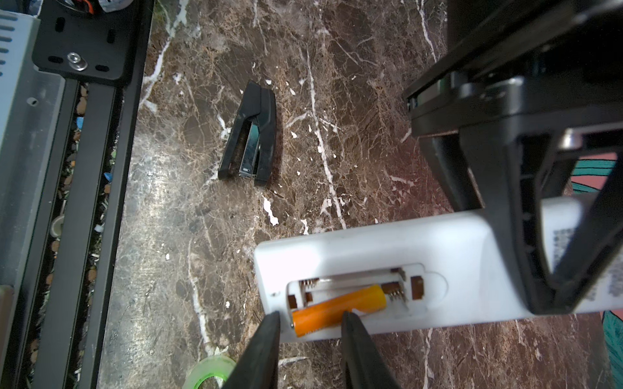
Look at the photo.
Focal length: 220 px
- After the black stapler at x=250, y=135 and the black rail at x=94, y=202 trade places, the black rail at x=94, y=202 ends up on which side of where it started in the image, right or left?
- right
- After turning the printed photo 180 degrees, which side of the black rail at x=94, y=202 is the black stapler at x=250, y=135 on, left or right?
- left
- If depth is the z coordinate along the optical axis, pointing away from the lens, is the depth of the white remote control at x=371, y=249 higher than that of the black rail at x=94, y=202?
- no
